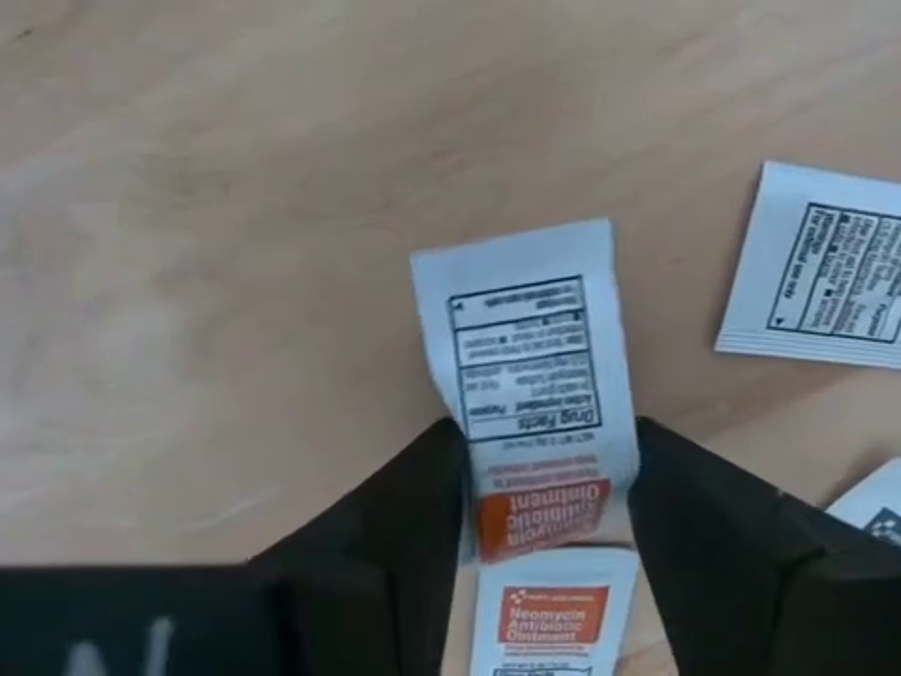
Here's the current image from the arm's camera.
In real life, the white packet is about 2.1 inches long.
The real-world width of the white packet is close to 1.1 inches.
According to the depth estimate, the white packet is 3.8 inches from the camera.
